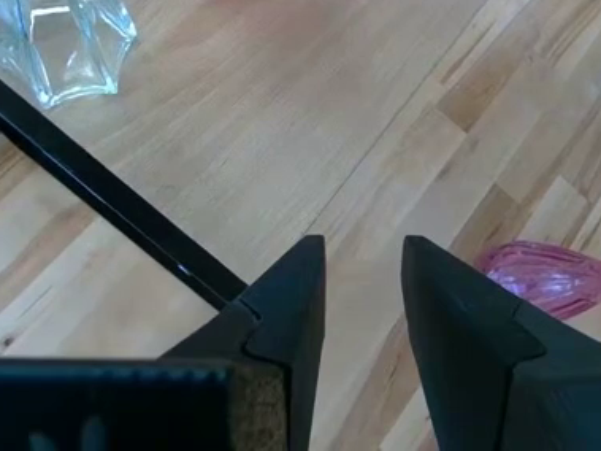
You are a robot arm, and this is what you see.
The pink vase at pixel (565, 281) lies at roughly 13 inches from the camera.
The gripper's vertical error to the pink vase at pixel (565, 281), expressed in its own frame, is 5 inches down.
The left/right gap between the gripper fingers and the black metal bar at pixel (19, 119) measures 5 inches left.
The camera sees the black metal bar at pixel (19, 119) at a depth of 8 inches.
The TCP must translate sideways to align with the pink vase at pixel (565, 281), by 6 inches right.
